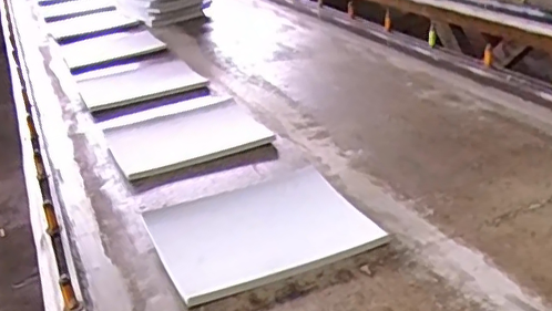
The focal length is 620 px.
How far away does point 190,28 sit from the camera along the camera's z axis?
7.056 ft

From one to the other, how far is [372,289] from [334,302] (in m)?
0.050

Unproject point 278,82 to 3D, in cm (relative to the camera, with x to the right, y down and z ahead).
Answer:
(0.6, -17.2, 145.0)

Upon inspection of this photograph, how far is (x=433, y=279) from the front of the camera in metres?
0.730

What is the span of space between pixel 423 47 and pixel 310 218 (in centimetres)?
84.3

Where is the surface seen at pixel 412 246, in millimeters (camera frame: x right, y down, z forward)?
(177, 117, 799)

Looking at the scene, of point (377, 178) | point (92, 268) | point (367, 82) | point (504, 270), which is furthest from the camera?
point (367, 82)

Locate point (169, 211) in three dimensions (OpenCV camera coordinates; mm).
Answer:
(-157, 83, 904)

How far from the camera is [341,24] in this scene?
1897 millimetres

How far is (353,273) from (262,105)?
62.6 cm

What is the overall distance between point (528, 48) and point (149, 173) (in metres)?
1.255

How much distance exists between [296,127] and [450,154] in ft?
0.986

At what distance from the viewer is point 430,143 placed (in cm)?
107.3

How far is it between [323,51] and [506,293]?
1107 mm

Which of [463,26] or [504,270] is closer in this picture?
[504,270]

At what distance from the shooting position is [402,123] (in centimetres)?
116.5

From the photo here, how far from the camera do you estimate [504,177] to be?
0.935 meters

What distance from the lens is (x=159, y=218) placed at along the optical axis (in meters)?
0.891

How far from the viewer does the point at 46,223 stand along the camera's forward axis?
86.9 cm

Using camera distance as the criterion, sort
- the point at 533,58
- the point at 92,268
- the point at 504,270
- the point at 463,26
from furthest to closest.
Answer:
the point at 463,26, the point at 533,58, the point at 92,268, the point at 504,270

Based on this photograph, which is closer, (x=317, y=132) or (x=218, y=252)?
(x=218, y=252)

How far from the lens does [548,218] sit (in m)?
0.827

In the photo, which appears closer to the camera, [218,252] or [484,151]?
[218,252]
